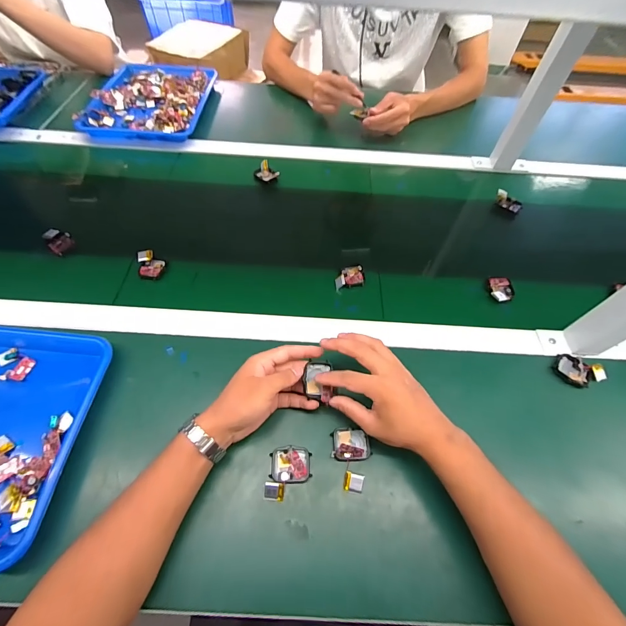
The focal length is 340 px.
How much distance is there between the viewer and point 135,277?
511mm

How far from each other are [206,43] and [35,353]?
217.0cm

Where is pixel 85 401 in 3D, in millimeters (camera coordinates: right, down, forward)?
(-270, 105, 395)

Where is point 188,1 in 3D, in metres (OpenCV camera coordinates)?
(-0.735, -1.841, 1.957)

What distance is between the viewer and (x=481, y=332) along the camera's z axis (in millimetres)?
516

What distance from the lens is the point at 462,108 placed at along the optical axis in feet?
2.82

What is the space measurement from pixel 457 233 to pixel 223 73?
1849 mm

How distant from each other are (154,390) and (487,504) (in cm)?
39.5

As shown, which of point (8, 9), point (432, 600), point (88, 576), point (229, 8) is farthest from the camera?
point (229, 8)

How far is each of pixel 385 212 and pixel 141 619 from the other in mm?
1219

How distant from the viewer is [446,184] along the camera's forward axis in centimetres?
72.7

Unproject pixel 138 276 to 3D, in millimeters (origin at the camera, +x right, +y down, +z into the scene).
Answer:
(-269, -56, 512)

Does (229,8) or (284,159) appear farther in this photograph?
(229,8)

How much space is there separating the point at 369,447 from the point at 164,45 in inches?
92.97

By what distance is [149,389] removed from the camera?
43.1 cm

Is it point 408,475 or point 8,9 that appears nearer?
point 408,475

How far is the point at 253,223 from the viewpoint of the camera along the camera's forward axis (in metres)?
0.62

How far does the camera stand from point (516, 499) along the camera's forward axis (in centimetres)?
32.7

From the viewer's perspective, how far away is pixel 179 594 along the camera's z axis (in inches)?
12.91

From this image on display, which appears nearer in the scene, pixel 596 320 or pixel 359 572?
pixel 359 572

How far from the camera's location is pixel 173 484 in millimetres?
330

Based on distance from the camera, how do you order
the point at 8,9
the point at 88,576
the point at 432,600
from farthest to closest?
the point at 8,9 > the point at 432,600 > the point at 88,576

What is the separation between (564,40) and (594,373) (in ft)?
1.70
